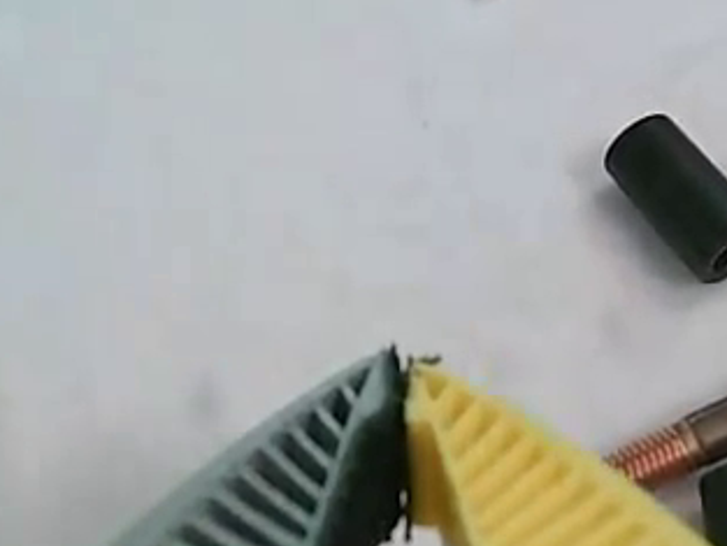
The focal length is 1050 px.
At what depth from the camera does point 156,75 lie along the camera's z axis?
28.0cm

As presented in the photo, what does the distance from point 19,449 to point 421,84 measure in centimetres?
12.2

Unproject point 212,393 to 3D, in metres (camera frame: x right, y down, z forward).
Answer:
(-0.031, 0.024, 0.223)

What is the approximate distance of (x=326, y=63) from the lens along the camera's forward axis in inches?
10.66

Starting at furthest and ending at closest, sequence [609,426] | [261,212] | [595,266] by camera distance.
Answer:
[261,212]
[595,266]
[609,426]

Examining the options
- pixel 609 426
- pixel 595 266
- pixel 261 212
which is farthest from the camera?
pixel 261 212

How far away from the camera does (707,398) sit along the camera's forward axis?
7.87 inches

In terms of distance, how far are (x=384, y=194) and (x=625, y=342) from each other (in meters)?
0.067

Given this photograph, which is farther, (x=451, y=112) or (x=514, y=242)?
(x=451, y=112)

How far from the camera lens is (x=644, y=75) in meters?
0.248

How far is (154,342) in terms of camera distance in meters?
0.232

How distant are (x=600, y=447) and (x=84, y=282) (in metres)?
0.121

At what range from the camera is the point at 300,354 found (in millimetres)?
224

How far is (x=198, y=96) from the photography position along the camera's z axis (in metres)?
0.273

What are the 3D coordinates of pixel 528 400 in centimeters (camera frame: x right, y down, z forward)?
(3.2, 2.5, 20.7)

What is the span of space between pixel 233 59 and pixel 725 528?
17.3 cm

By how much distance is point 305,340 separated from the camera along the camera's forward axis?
0.225 meters

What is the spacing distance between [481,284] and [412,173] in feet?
0.118

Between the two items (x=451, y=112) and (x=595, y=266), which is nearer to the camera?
(x=595, y=266)

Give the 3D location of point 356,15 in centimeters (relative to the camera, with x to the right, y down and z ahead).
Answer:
(-0.2, -6.9, 28.0)

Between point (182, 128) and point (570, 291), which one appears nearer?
point (570, 291)

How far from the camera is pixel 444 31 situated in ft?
0.886

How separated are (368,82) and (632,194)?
79 mm
